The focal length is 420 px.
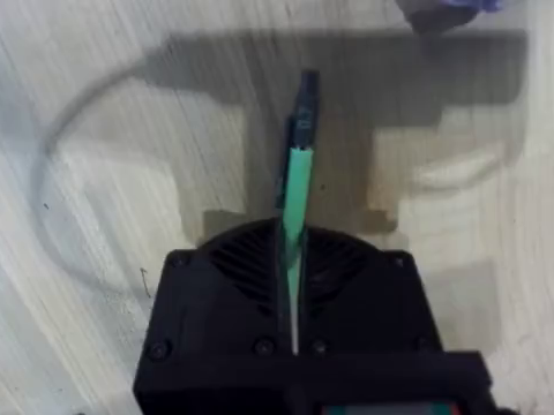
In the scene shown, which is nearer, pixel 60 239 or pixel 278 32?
pixel 278 32

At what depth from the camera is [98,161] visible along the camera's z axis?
195 mm

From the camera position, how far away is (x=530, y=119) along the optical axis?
18.8 centimetres

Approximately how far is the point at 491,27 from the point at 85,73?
0.171m

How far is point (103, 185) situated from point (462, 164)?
0.553ft

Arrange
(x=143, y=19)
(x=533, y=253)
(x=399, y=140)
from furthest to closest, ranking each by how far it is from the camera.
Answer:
(x=533, y=253) > (x=399, y=140) > (x=143, y=19)

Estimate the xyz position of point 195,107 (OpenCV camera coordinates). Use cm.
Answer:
(-3.6, -4.4, 18.5)

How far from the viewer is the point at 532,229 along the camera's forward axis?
0.692 feet

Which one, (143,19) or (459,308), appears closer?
(143,19)

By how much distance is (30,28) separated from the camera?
172mm

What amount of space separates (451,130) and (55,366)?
0.245m

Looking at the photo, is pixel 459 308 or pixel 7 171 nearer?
pixel 7 171

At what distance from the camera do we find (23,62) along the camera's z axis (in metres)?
0.177

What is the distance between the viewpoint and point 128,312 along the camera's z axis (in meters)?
0.229

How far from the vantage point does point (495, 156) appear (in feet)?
0.639

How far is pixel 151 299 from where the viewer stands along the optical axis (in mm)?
226

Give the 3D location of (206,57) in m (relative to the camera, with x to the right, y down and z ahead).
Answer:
(-0.030, -0.063, 0.177)

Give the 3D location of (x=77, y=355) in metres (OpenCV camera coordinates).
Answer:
(-0.111, 0.083, 0.240)

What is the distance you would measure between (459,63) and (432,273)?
0.347 feet

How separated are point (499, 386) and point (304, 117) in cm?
20.6

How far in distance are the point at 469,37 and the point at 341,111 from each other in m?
0.061

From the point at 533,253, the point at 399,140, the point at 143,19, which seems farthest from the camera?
the point at 533,253

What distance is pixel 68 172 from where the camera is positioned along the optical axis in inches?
7.75
